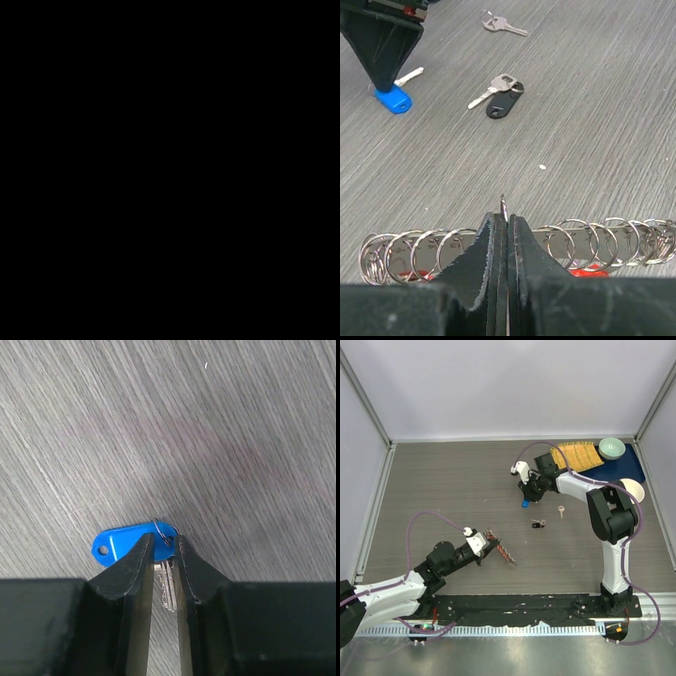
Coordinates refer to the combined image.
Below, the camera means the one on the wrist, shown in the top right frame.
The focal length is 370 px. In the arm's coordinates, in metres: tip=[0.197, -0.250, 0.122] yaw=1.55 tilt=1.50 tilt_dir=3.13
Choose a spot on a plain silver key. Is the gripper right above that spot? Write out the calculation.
Plain silver key: at (505, 25)
Where the gripper would land: (531, 304)
Offset right in the image ~ -0.018 m
Offset up in the image ~ 0.298 m
Image right, in the arm's axes = (cos(yaw), sin(yaw)) = (cos(1.55), sin(1.55)) = (0.021, 1.000)
Image up, in the arm's axes = (-sin(yaw), cos(yaw)) = (-1.000, 0.021)
Move = offset right * image right + offset up * image up = -0.018 * (0.021, 1.000) + 0.298 * (-1.000, 0.021) = (-0.298, -0.012) m
Target = tip + move = (0.197, -0.250) + (-0.298, -0.012) = (-0.101, -0.262) m
Distance to move = sqrt((-0.298)**2 + (-0.012)**2) = 0.298 m
Lined up (within 0.02 m)? 0.298 >= 0.02, so no
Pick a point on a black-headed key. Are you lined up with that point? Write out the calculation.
Black-headed key: at (499, 98)
Where the gripper would land: (531, 304)
Offset right in the image ~ -0.023 m
Offset up in the image ~ 0.185 m
Image right, in the arm's axes = (cos(yaw), sin(yaw)) = (cos(1.55), sin(1.55)) = (0.021, 1.000)
Image up, in the arm's axes = (-sin(yaw), cos(yaw)) = (-1.000, 0.021)
Move = offset right * image right + offset up * image up = -0.023 * (0.021, 1.000) + 0.185 * (-1.000, 0.021) = (-0.185, -0.019) m
Target = tip + move = (0.197, -0.250) + (-0.185, -0.019) = (0.012, -0.269) m
Distance to move = sqrt((-0.185)**2 + (-0.019)**2) = 0.186 m
Lined up (within 0.02 m)? 0.186 >= 0.02, so no
